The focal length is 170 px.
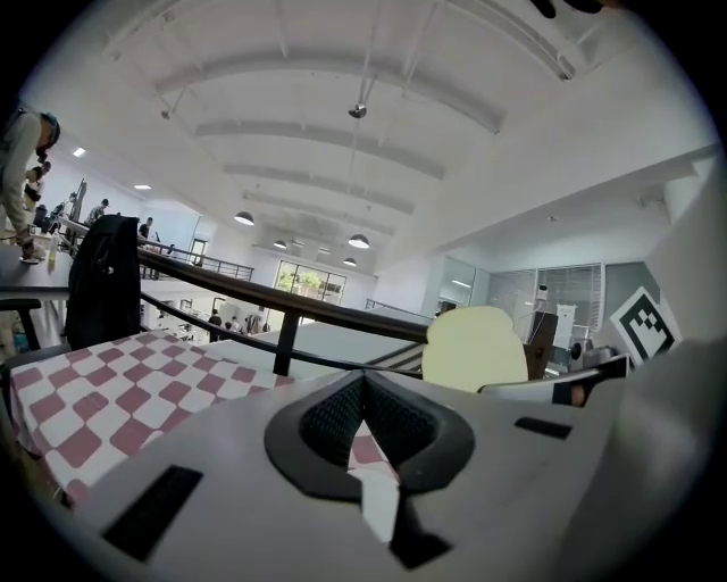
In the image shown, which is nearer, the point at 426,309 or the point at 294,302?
the point at 294,302

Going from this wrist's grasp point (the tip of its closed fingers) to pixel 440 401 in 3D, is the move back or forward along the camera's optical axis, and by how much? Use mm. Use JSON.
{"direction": "back", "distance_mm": 48}

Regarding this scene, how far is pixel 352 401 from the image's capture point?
0.09 metres

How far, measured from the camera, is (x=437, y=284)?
10.914 ft

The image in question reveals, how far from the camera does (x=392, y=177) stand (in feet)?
10.61

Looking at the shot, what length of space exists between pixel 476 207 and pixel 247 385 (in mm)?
2731

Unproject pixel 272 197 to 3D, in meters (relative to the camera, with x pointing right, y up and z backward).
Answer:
(-2.780, 2.854, -4.571)

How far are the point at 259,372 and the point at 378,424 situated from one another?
0.59 m

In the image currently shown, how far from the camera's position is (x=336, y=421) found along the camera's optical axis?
0.07 m

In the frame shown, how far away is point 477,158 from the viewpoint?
6.293 ft

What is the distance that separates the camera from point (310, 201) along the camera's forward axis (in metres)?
4.63

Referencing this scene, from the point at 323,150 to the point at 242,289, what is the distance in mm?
3625

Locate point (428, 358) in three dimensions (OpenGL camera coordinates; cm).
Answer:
(7.0, -7.3, -16.6)

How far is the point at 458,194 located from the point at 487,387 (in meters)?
3.12

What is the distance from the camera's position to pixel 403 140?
7.635ft

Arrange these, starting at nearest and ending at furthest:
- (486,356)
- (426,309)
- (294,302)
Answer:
(486,356)
(294,302)
(426,309)

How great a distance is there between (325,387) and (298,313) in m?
0.59

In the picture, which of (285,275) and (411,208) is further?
(285,275)

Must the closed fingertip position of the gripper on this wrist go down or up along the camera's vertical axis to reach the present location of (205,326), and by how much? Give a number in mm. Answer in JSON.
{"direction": "down", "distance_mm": 110}

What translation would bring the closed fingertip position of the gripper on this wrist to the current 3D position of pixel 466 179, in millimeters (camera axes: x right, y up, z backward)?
(1636, 1798, -2073)

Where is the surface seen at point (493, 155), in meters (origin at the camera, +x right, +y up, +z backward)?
(1.747, 1.788, -1.587)

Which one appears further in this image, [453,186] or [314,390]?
[453,186]

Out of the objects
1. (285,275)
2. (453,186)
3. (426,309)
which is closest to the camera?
(453,186)

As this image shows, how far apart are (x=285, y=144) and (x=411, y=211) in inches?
130.35

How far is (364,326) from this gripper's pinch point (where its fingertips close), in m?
0.55

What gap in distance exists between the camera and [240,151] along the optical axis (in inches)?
112.96

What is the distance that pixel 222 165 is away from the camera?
3237 millimetres
